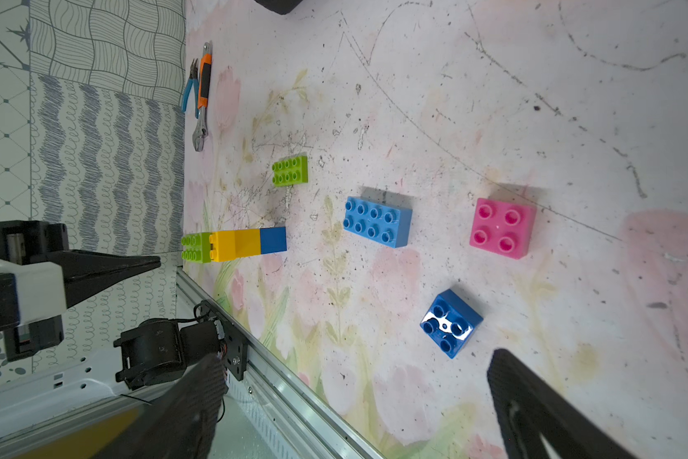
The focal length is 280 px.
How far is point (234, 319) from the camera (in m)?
0.50
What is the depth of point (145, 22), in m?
0.64
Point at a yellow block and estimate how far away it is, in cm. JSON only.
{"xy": [235, 245], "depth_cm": 31.8}
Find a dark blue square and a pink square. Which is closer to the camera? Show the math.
Dark blue square: pixel (452, 323), depth ≈ 20.0 cm
Pink square: pixel (501, 228), depth ≈ 17.9 cm
Comparison: 17.9 < 20.0
Answer: pink square
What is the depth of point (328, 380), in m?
0.33
